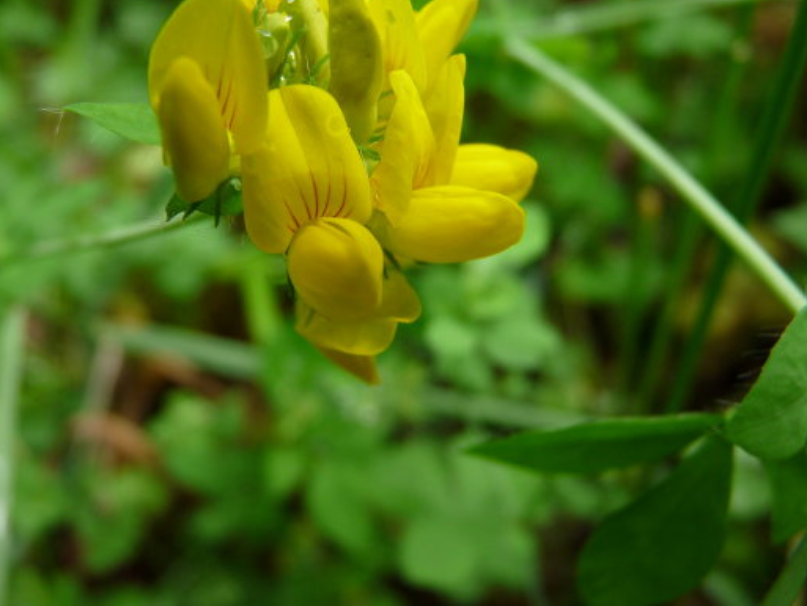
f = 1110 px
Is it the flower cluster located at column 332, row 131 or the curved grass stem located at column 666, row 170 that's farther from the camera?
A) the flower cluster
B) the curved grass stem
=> B
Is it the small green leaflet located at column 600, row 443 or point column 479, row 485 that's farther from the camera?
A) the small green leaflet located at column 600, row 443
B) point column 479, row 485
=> B
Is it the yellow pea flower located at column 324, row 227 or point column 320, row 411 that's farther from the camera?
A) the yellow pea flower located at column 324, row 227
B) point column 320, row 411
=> B
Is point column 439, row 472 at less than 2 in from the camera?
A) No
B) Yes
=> A
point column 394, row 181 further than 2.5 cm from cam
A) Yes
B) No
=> A
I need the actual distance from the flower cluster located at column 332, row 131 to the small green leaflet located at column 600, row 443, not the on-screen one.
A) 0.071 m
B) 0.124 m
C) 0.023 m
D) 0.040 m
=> C
